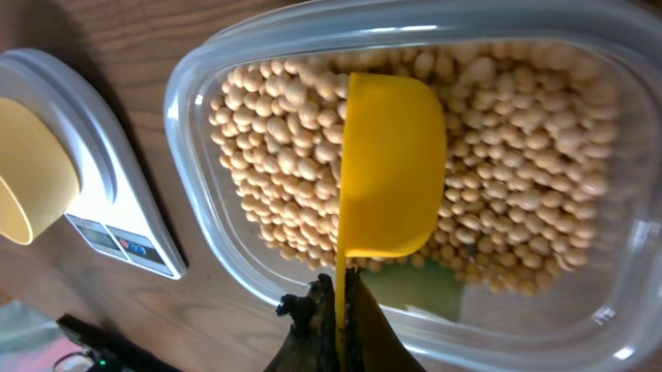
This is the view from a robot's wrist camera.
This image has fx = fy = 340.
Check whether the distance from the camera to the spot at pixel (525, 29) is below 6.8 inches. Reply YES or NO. YES
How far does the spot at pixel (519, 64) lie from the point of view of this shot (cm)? 9.0 centimetres
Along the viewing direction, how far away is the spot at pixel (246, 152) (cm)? 14.1 centimetres
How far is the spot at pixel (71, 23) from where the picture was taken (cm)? 23.9 centimetres
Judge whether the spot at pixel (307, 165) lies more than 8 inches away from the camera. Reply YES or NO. NO
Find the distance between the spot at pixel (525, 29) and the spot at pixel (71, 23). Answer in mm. 294 millimetres
